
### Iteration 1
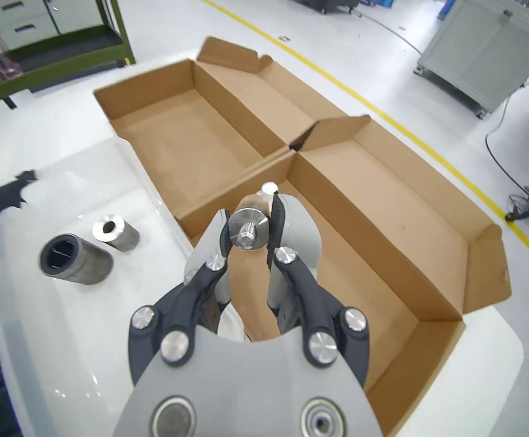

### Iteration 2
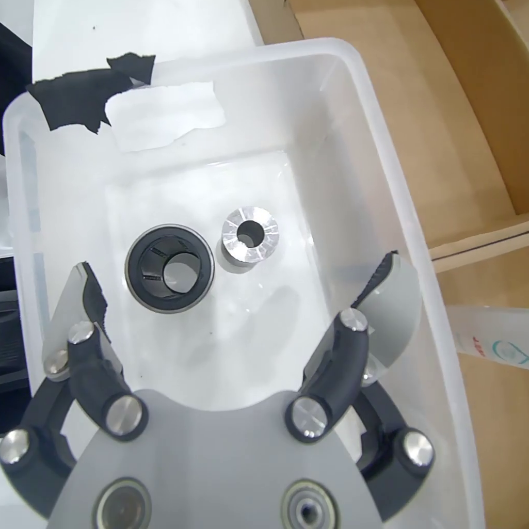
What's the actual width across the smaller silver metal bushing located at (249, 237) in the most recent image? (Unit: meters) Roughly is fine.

0.04 meters

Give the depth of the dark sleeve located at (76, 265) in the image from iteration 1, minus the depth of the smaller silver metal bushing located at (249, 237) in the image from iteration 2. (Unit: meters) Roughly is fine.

0.04 meters

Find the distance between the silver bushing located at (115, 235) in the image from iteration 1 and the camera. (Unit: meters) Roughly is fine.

0.25 meters

